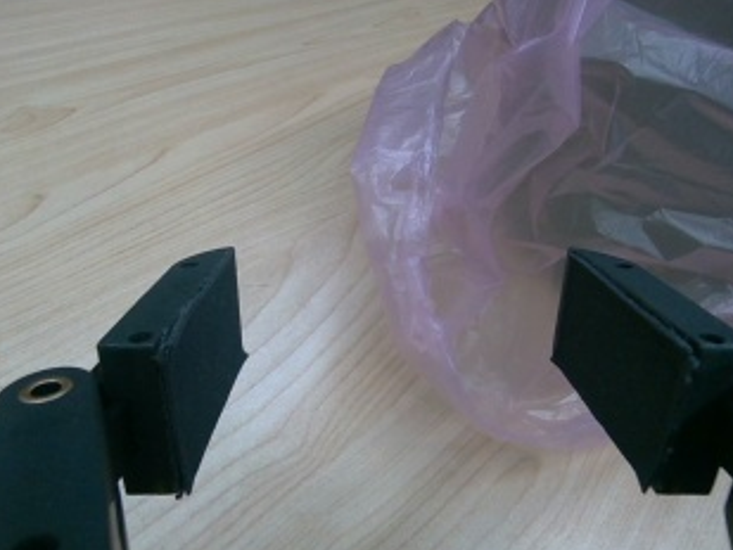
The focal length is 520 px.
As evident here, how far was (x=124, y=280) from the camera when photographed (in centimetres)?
20.7

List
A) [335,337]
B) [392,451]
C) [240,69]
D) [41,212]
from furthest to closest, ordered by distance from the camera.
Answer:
1. [240,69]
2. [41,212]
3. [335,337]
4. [392,451]

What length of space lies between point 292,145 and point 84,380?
23.7 centimetres

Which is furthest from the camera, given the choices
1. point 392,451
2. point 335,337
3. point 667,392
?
point 335,337

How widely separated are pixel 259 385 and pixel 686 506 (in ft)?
0.503

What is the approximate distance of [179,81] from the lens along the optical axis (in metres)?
0.321

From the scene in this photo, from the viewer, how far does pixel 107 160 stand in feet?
0.845

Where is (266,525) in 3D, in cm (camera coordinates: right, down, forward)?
(-3.0, 7.5, 15.3)

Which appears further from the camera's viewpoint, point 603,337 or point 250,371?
point 250,371

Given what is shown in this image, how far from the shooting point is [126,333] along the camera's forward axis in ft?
0.239

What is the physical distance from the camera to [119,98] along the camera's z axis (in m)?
0.298

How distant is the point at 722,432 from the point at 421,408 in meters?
0.121

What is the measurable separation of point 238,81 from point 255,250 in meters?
0.155

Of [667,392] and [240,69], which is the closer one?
[667,392]

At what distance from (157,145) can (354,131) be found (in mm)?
112

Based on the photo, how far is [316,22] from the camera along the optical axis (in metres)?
0.416

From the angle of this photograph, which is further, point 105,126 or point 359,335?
point 105,126

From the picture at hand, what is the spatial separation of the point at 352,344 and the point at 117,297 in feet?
0.309

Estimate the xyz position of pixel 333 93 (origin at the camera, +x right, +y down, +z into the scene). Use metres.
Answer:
(-0.022, -0.119, 0.337)

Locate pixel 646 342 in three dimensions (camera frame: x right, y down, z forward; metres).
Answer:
(0.043, 0.010, 0.079)

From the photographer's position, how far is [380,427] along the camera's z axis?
17.9cm

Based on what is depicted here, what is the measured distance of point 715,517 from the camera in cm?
17.4

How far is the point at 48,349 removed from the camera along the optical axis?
0.593ft
